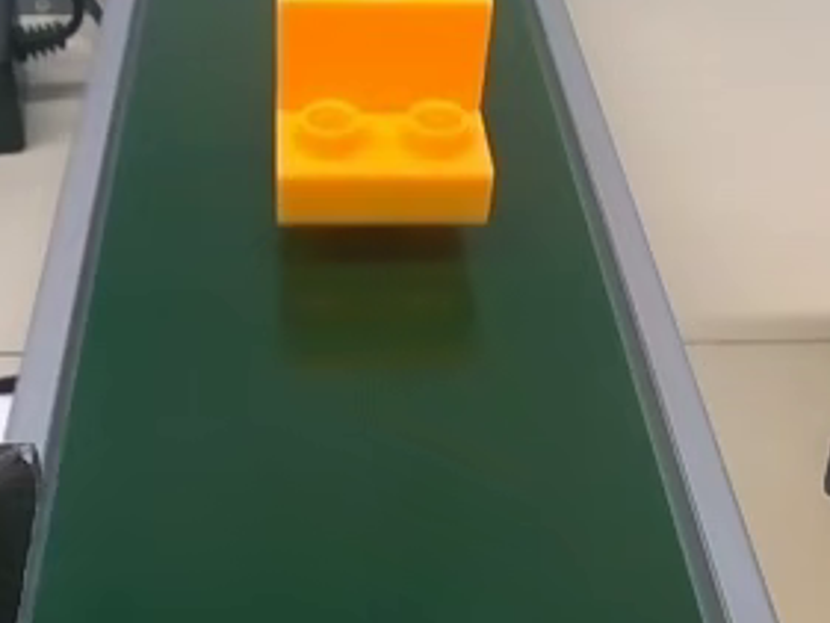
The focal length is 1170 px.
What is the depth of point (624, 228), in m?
0.197
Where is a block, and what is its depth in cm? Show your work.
Location: (352, 163)
Edge pixels: (279, 163), (488, 159)
Size in pixels = sqrt((488 - 279)^2 + (163 - 159)^2) = 209 px
Physical size: about 3.2 cm
Distance = focal length * physical size / size in pixels = 1170 * 3.2 / 209 = 17.9 cm
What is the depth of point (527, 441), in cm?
16.0
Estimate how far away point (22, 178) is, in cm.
32.9
